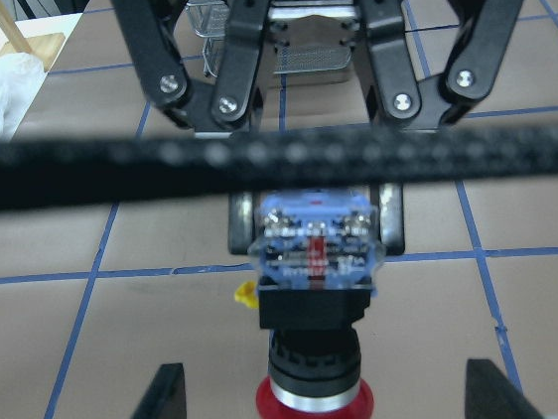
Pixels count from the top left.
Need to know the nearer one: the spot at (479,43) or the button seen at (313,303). spot at (479,43)
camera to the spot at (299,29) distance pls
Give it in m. 0.162
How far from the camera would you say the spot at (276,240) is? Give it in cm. 20.0
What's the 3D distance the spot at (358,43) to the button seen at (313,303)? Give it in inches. 4.4
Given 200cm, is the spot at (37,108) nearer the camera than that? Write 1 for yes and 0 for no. 1
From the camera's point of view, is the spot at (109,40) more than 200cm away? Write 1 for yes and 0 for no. 0
